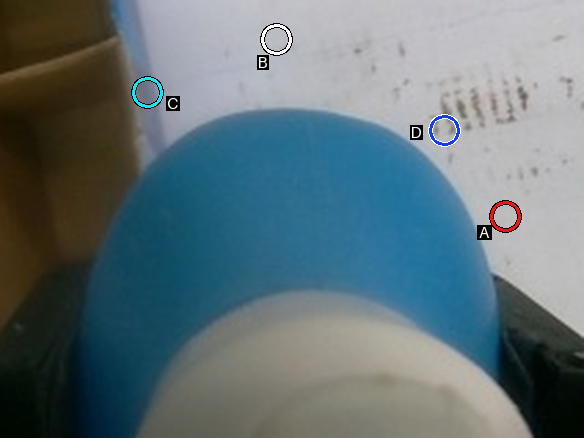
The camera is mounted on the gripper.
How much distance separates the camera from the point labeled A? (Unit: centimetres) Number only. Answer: 47.1
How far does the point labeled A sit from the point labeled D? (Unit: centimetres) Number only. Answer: 7.8
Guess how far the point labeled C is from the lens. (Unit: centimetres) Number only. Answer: 40.2
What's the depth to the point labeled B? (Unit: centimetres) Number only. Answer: 44.5
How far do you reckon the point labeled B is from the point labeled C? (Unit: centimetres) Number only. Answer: 10.5
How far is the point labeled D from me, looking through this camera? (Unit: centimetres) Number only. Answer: 46.2
